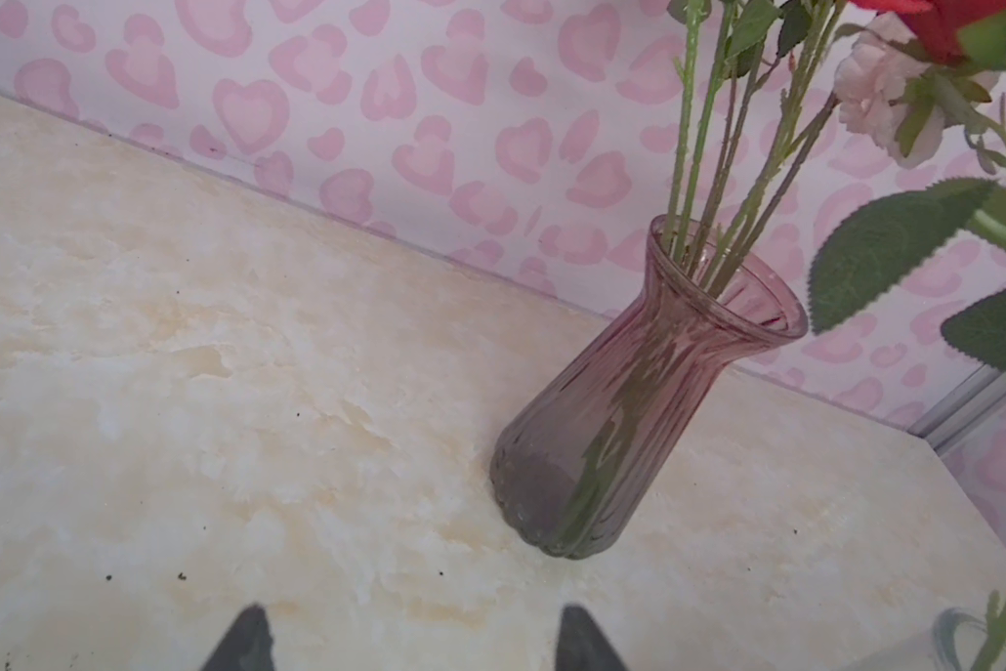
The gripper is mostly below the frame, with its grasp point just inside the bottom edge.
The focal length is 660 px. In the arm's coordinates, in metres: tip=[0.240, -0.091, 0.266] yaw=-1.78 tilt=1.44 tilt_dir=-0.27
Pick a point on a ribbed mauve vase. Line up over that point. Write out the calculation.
Ribbed mauve vase: pixel (585, 446)
Where the gripper would land: below the picture
Offset right in the picture ≈ 0.199 m
Offset up in the picture ≈ 0.234 m
Picture right, in the arm's axes = (cos(yaw), sin(yaw)) = (cos(-1.78), sin(-1.78)) = (-0.208, -0.978)
Picture up, in the arm's axes = (-sin(yaw), cos(yaw)) = (0.978, -0.208)
Move = offset right · picture right + offset up · picture up = 0.199 · (-0.208, -0.978) + 0.234 · (0.978, -0.208) = (0.187, -0.243) m
Target = tip + move = (0.240, -0.091) + (0.187, -0.243) = (0.427, -0.334) m
Length of the move = √(0.187² + (-0.243)²) = 0.307 m
Lined up before the move (within 0.02 m)? 0.307 ≥ 0.02, so no
